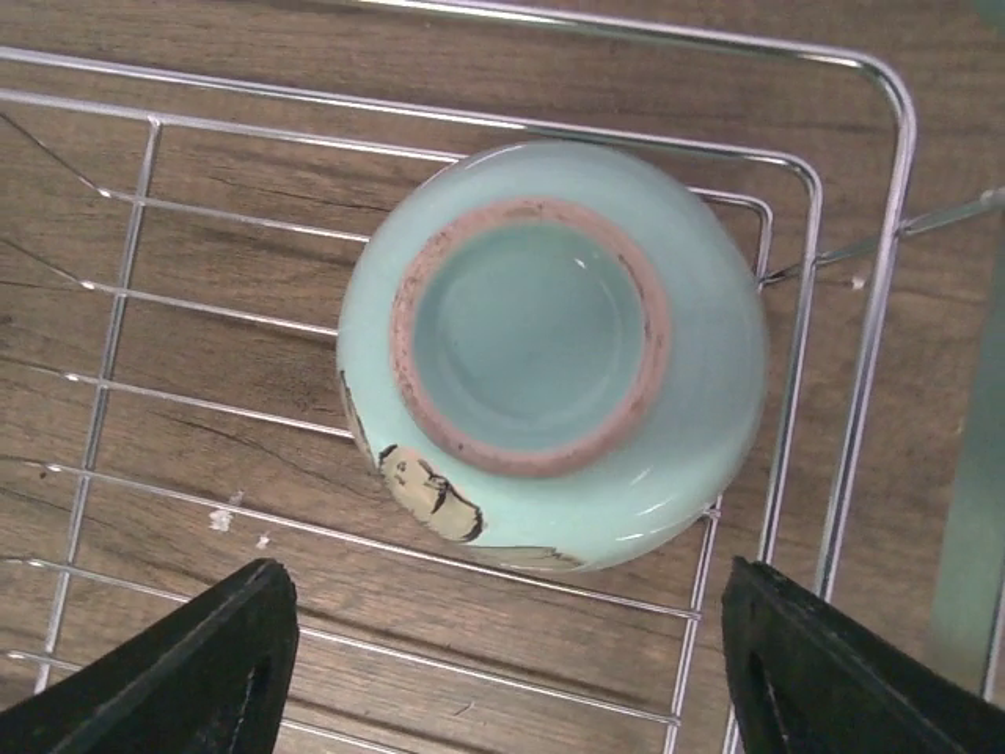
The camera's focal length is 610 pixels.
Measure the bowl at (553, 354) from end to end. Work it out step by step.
Actual size ≈ 9.9 cm
Endpoints: (423, 184), (683, 530)
Size in pixels = √((683 − 423)² + (530 − 184)²) = 433 px
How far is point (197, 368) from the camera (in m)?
0.22
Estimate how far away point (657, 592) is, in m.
0.20
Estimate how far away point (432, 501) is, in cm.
13.5
